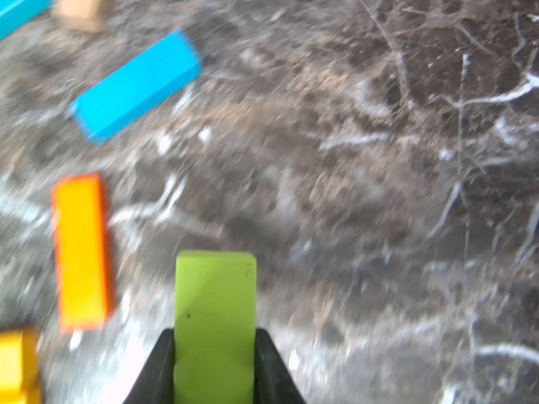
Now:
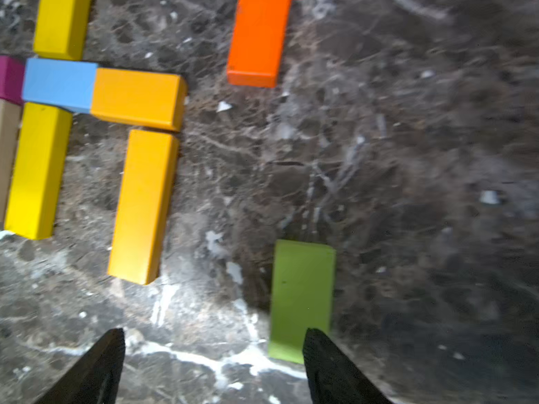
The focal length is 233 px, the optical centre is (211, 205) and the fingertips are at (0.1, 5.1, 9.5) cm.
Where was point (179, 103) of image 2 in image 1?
[29, 356]
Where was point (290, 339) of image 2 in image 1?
out of view
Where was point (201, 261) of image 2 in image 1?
out of view
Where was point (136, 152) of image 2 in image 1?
out of view
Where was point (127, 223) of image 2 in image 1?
out of view
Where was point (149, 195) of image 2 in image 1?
out of view
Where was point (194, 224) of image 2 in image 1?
out of view
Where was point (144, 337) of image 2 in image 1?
out of view
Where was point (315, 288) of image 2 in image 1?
out of view
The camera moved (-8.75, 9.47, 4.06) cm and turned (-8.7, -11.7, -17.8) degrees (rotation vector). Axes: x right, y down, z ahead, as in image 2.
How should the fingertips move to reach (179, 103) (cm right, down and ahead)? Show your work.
Same point in image 1: (29, 356)
Lens distortion: small, but non-square pixels can throw off triangulation
Estimated depth: about 14.9 cm
Right of the camera: about -2.0 cm
Down from the camera: about -6.1 cm
Offset = (right, down, depth) - fingertips = (-2.0, -6.1, 14.9) - (0.1, 5.1, 9.5) = (-2.1, -11.2, 5.4) cm
Between the fingers? no
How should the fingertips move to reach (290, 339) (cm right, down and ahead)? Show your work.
Same point in image 1: out of view, so can't triangulate
Estimated depth: about 12.8 cm
Right of the camera: about 4.3 cm
Down from the camera: about 6.9 cm
Offset = (right, down, depth) - fingertips = (4.3, 6.9, 12.8) - (0.1, 5.1, 9.5) = (4.2, 1.8, 3.3) cm
Between the fingers? no
